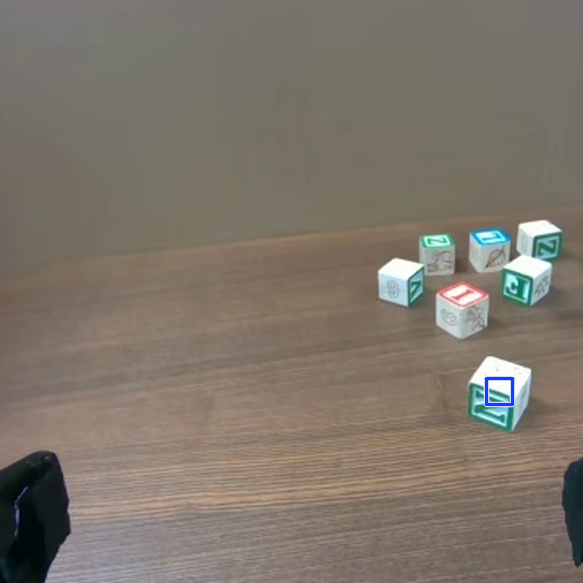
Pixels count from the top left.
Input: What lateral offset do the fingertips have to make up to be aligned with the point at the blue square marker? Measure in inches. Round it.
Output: right: 4 in
